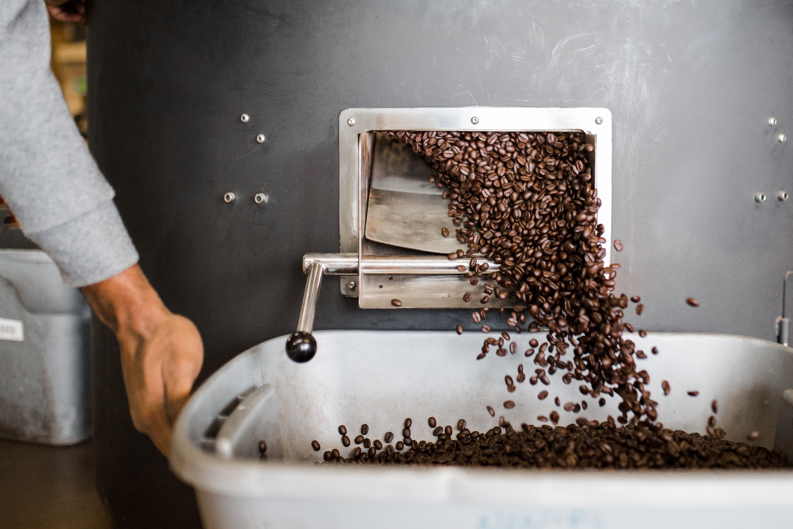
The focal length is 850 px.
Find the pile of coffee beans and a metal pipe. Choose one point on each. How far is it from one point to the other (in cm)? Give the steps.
Pile of coffee beans: at (561, 447), depth ≈ 67.1 cm
Metal pipe: at (391, 265), depth ≈ 74.2 cm
Difference in the image plane ≈ 20.0 cm
Depth difference = 74.2 - 67.1 = 7.1 cm
Straight-line distance = √(difference in the image plane² + depth difference²) = √(20.0² + 7.1²) = 21.2 cm
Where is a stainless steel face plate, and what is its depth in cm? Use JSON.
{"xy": [419, 204], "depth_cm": 82.2}
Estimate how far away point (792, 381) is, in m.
0.681
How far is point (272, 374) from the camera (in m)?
0.699
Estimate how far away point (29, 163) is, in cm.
62.4
